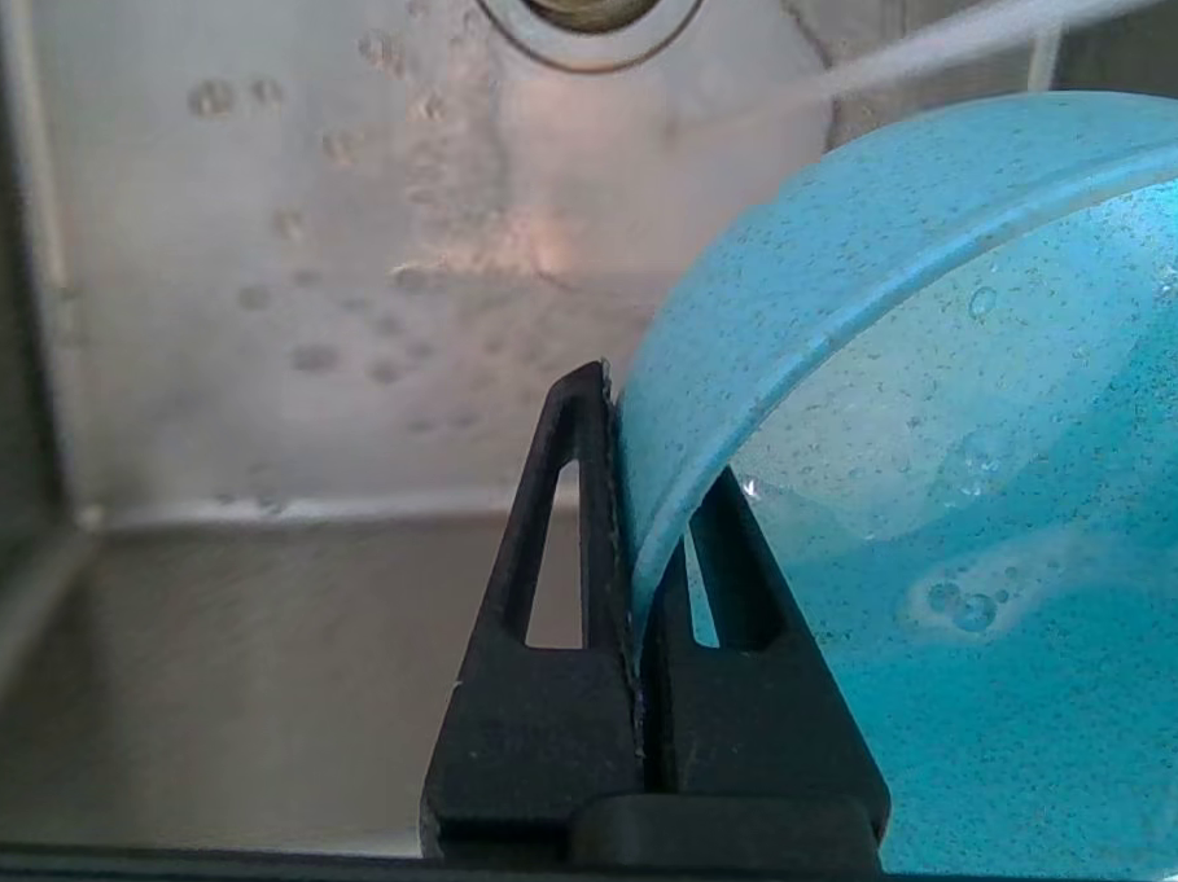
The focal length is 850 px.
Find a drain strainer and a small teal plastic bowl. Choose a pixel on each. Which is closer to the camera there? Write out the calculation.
Drain strainer: at (590, 12), depth ≈ 38.0 cm
Small teal plastic bowl: at (999, 352), depth ≈ 15.7 cm
Depths: 15.7 < 38.0
Closer to the camera: small teal plastic bowl
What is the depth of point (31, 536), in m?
0.35
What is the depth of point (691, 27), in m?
0.39
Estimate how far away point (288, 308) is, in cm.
38.8
